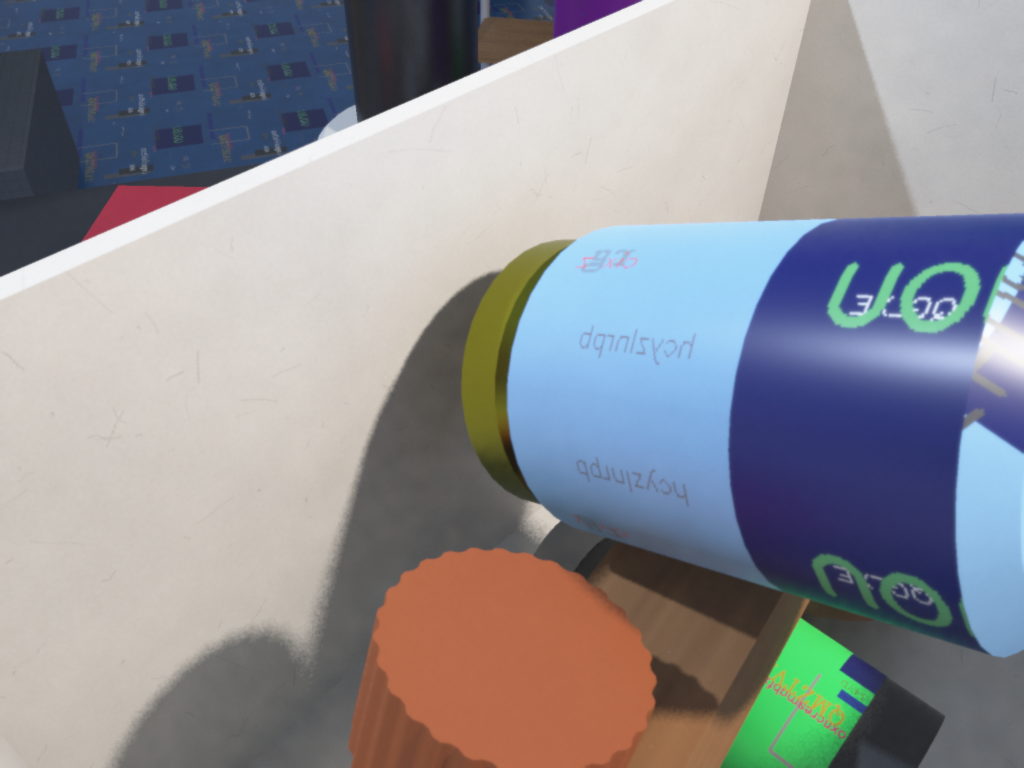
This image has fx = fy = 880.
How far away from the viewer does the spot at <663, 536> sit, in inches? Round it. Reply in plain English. 6 in from the camera.
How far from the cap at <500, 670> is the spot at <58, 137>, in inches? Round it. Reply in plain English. It comes to 79 in.
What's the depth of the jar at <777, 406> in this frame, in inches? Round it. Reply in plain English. Looks like 5 in.
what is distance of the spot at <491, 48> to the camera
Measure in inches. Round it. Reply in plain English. 68 in from the camera.
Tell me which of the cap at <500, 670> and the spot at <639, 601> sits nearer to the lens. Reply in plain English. The cap at <500, 670> is the nearer one.
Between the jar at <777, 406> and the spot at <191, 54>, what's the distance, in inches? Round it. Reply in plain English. 105 in
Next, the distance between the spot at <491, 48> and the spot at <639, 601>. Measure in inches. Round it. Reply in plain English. Around 66 in.
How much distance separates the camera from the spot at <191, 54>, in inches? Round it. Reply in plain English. Estimated at 97 in.
